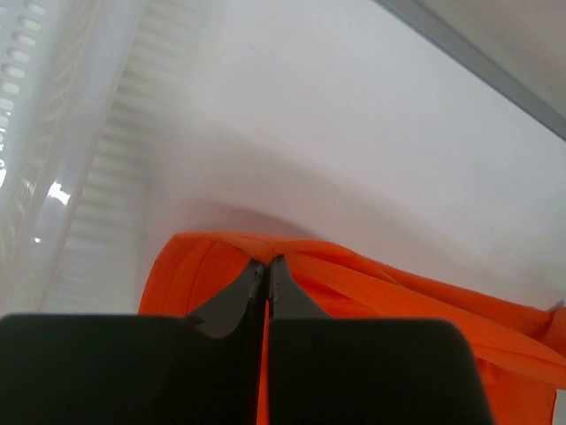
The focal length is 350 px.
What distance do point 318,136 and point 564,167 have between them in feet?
1.30

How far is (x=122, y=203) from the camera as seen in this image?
0.23 meters

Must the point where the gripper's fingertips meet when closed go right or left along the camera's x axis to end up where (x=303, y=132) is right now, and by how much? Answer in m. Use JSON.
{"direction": "right", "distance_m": 0.023}

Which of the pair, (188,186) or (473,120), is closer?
(188,186)

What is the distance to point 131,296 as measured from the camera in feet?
0.76

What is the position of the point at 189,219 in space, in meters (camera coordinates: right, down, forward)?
(-0.066, 0.002, 0.245)

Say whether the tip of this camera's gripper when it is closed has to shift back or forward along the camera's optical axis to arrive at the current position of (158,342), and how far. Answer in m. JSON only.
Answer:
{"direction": "back", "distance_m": 0.117}

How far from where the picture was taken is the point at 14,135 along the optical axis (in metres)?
0.20

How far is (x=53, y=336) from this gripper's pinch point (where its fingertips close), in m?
0.12

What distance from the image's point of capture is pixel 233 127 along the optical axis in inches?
10.01

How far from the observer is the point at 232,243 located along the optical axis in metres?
0.18

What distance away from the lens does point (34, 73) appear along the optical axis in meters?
0.20

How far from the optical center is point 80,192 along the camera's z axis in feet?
0.70

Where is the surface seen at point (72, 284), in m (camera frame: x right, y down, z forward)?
(-0.132, 0.043, 0.216)

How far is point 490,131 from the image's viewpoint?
389 millimetres

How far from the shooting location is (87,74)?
21.0cm

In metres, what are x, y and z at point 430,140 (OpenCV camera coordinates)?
(0.147, -0.075, 0.346)

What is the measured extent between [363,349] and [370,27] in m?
0.33

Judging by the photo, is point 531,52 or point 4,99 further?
point 531,52

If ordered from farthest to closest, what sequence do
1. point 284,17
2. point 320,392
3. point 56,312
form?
point 284,17 > point 56,312 > point 320,392

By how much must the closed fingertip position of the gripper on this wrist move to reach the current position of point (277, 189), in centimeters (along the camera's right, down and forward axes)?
(0.2, -3.7, 12.5)

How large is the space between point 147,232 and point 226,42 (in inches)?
5.72

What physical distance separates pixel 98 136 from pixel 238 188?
0.10m

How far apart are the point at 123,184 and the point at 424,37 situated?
0.31m

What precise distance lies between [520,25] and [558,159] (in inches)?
8.30

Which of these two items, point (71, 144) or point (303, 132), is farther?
point (303, 132)

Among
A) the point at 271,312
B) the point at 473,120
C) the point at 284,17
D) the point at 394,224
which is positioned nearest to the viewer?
the point at 271,312
